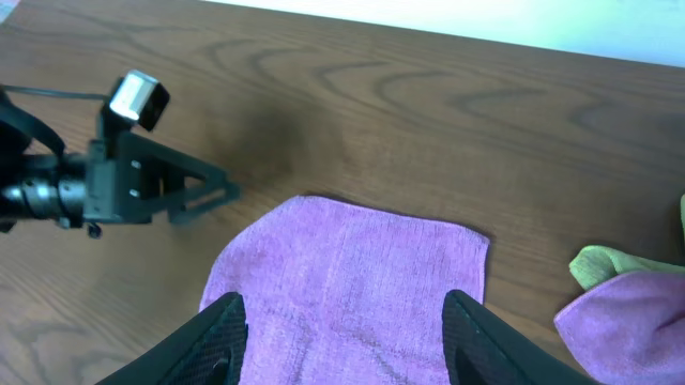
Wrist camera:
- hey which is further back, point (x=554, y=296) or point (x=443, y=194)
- Point (x=443, y=194).
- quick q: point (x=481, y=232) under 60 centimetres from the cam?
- Yes.
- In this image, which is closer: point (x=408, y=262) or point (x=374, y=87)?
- Point (x=408, y=262).
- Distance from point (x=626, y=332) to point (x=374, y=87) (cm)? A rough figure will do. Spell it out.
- Thirty-seven centimetres.
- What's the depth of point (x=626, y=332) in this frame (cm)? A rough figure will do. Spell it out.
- Twenty-nine centimetres.
